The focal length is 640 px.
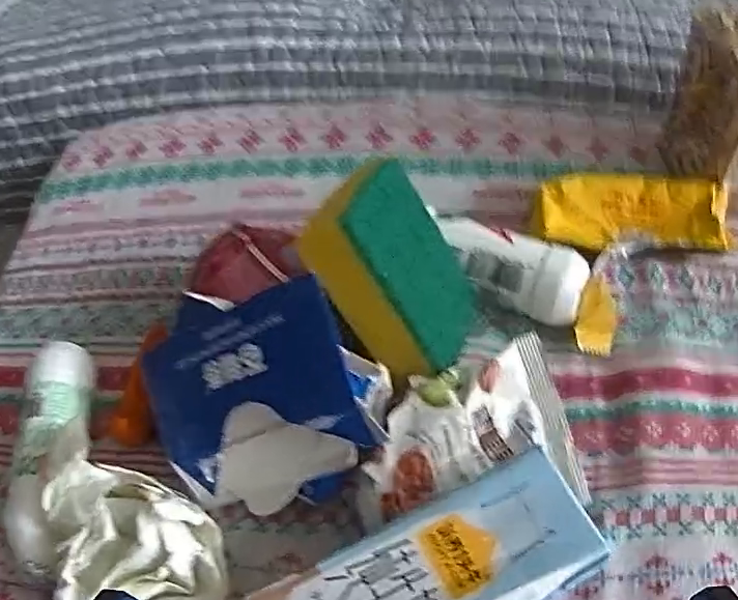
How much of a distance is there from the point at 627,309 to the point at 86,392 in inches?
10.58

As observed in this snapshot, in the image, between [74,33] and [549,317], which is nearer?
[549,317]

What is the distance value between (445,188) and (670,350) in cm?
16.6

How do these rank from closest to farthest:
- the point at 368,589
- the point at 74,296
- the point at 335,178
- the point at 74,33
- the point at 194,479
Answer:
the point at 368,589, the point at 194,479, the point at 74,296, the point at 335,178, the point at 74,33

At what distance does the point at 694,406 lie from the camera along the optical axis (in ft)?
0.87

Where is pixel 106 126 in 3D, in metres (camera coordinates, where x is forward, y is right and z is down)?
(0.461, -0.205, -0.141)

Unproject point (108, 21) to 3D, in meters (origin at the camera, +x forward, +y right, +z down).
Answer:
(0.494, -0.229, -0.253)

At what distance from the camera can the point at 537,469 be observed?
0.21 metres

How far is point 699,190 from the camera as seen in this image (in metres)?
0.34

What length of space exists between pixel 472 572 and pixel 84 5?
1.945ft

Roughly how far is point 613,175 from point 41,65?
462 mm

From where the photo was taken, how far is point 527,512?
0.661 feet

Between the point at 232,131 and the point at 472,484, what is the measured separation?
1.017 feet

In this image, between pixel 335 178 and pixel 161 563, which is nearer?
pixel 161 563

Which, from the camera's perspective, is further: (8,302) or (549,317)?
(8,302)

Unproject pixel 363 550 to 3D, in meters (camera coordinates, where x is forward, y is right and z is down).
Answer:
(0.201, -0.003, 0.083)

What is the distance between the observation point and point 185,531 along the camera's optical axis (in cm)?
21.8

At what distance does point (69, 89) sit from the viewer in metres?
0.47

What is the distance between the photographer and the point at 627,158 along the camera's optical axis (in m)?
0.39

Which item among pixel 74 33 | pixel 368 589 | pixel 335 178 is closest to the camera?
pixel 368 589

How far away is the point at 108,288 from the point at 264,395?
0.18 m

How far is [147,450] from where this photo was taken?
280mm

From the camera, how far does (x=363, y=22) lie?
1.522ft
